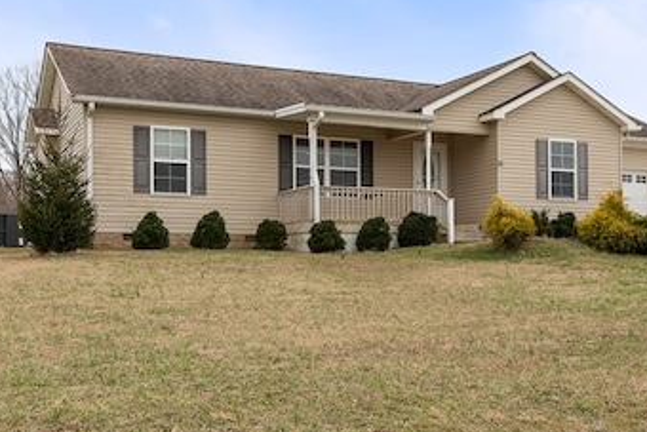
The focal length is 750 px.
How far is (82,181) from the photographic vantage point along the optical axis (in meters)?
16.0

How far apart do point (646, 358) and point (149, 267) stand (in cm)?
859

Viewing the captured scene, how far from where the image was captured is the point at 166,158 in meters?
17.8

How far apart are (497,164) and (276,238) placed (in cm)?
605

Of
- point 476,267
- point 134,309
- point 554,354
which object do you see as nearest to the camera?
point 554,354

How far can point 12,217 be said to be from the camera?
77.9 feet

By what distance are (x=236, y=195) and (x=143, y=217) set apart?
2.40 meters

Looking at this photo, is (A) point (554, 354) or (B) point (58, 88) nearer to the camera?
(A) point (554, 354)

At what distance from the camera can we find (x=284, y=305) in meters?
9.99

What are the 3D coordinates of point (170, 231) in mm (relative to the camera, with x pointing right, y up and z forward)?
(-3577, -358, 17726)

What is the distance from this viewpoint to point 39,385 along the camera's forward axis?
5887 millimetres

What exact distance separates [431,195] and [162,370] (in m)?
13.2

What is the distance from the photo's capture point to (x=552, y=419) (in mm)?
5478

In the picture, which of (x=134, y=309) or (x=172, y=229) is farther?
(x=172, y=229)

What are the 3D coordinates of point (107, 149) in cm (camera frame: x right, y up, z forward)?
(-488, 151, 1723)

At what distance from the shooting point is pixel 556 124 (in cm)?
1995

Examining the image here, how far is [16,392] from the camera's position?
5.67m

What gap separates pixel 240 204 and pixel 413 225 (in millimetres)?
4291

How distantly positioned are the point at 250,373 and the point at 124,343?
1697mm

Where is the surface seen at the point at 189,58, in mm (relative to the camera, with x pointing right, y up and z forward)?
(-3742, 4423, 21246)

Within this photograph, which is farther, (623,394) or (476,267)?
(476,267)

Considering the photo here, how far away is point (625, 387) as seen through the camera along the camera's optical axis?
6386 millimetres

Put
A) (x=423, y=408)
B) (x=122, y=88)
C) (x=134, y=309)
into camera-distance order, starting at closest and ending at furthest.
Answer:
(x=423, y=408) < (x=134, y=309) < (x=122, y=88)
